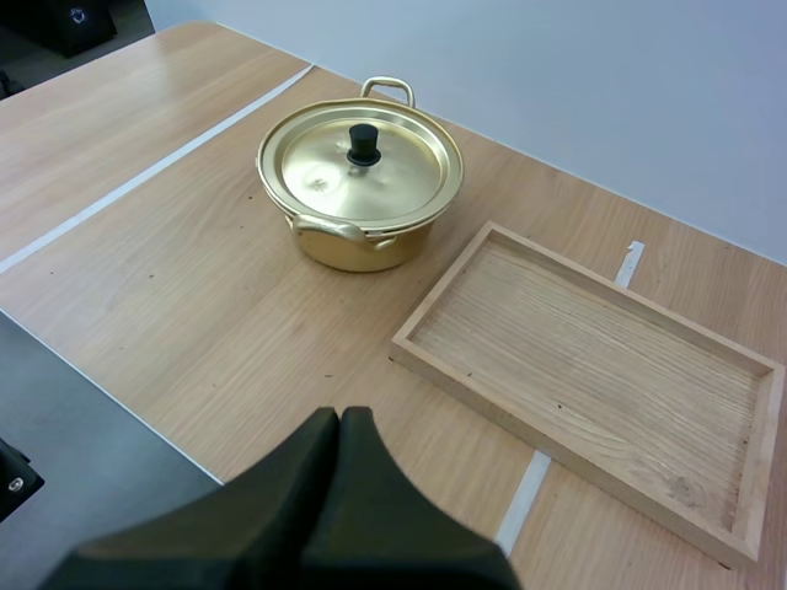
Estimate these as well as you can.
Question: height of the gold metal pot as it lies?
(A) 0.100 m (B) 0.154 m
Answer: A

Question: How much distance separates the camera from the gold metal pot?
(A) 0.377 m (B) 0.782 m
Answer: A

